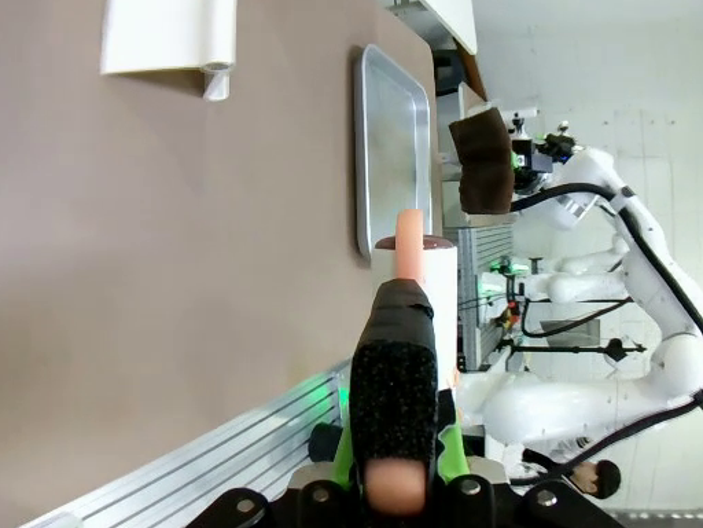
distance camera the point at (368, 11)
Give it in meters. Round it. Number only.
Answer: 0.80
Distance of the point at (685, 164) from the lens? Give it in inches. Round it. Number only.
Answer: 119
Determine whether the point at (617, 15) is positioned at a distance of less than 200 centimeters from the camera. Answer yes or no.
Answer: no
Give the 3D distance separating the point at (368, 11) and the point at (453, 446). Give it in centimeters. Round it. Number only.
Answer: 83
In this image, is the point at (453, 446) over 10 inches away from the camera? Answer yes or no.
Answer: no
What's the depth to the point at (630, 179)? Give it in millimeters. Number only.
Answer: 3245
